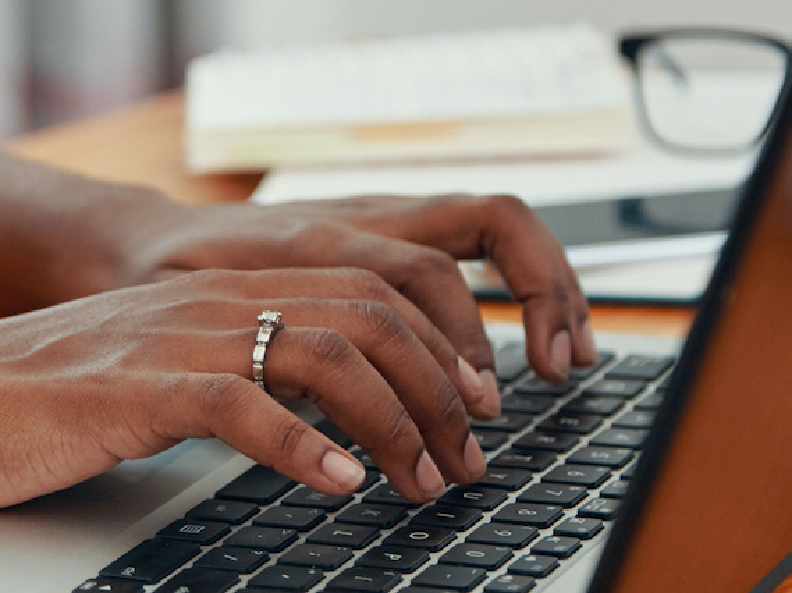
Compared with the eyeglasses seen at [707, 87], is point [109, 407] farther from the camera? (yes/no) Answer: no
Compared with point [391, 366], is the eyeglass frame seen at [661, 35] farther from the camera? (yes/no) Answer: yes
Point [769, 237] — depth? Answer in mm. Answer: around 336 mm
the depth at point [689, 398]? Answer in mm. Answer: around 334 mm
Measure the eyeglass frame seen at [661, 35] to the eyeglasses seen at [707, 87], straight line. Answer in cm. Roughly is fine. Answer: around 5 cm
